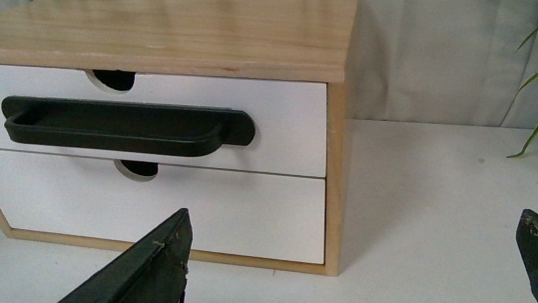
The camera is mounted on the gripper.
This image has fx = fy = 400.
distance camera the drawer located at [287, 111]
In centimetres, please. No need to be exact.

28 cm, roughly.

What's the span of the handle along its longest direction? In centimetres, please. No need to be exact.

About 18 cm, I think.

Say the depth of the handle. In centimetres, please. No need to be exact.

Somewhere near 27 cm.

